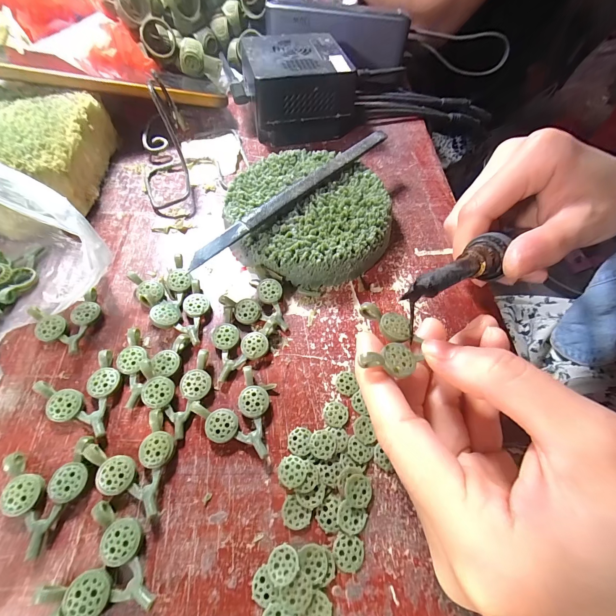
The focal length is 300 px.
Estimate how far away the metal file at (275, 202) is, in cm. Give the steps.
Endpoints: (188, 267), (384, 133)
Physical size ≈ 14.2 cm
Size in pixels = √((384 - 188)² + (267 - 133)²) = 237 px
Depth = focal length × physical size / size in pixels = 300 × 14.2 / 237 = 18.0 cm
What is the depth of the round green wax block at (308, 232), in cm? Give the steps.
Endpoints: (222, 217), (391, 217)
Physical size ≈ 10.7 cm
Size in pixels = 391 - 222 = 169 px
Depth = focal length × physical size / size in pixels = 300 × 10.7 / 169 = 19.0 cm
